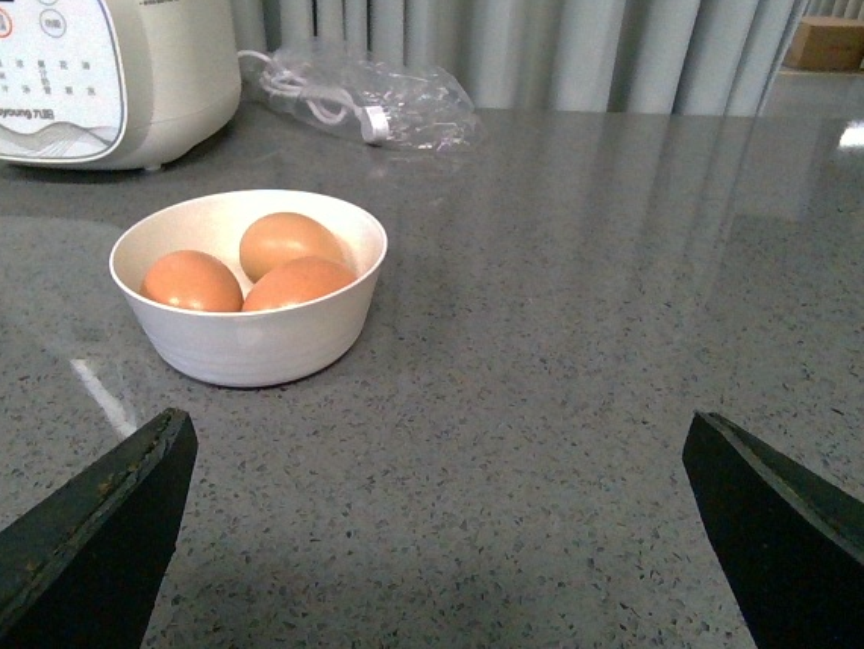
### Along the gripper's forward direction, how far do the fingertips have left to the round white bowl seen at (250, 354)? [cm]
11.3

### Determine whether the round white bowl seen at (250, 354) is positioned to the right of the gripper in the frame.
No.

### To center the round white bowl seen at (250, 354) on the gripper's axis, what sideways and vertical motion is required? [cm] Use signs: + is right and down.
(-5.8, 6.7)

